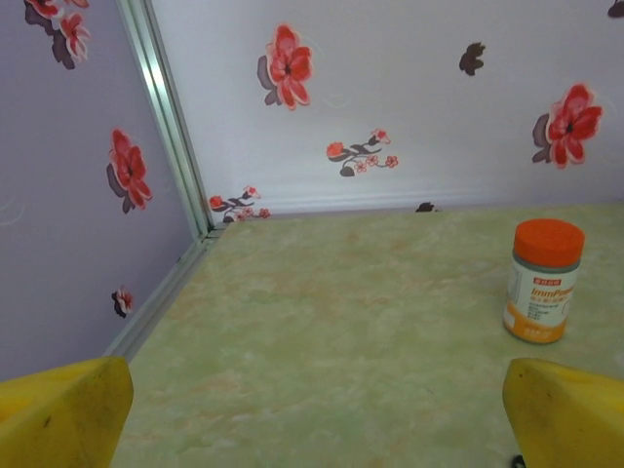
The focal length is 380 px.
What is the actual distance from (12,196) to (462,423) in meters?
0.47

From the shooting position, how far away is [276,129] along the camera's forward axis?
628 mm

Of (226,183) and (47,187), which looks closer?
(47,187)

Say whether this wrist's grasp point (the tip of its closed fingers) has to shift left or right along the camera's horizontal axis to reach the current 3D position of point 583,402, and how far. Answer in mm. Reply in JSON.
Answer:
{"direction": "right", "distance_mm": 48}

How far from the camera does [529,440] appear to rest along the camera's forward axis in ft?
0.28

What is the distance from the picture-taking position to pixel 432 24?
51.9 cm

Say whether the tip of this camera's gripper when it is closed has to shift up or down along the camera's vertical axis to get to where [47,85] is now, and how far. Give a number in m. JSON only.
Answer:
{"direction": "up", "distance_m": 0.197}

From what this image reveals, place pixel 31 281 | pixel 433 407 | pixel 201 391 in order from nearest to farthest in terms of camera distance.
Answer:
1. pixel 433 407
2. pixel 201 391
3. pixel 31 281

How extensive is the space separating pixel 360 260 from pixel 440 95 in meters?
0.27

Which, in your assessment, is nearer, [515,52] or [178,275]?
[515,52]

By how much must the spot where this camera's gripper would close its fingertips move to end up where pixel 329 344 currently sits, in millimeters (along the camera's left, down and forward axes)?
(-16, 85, 299)

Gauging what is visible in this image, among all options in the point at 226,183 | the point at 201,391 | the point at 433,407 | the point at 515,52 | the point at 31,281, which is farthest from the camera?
the point at 226,183

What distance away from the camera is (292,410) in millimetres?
331

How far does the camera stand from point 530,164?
584 millimetres

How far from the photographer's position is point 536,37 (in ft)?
1.66

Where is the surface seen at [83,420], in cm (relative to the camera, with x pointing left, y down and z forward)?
(4.6, 3.8, 7.7)

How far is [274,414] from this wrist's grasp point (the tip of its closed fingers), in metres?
0.27

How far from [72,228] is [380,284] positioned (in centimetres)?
37.8

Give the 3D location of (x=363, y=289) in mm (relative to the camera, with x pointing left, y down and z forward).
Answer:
(-62, 67, 466)

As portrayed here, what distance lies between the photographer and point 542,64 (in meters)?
0.52

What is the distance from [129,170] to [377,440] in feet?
1.58

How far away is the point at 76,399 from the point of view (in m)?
0.07

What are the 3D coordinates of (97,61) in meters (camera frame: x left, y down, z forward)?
(0.284, -0.227, 0.501)

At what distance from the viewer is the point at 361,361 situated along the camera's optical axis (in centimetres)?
37.0

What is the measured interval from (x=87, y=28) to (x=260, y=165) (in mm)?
304

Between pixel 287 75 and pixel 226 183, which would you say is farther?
pixel 226 183

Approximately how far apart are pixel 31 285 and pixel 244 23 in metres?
0.44
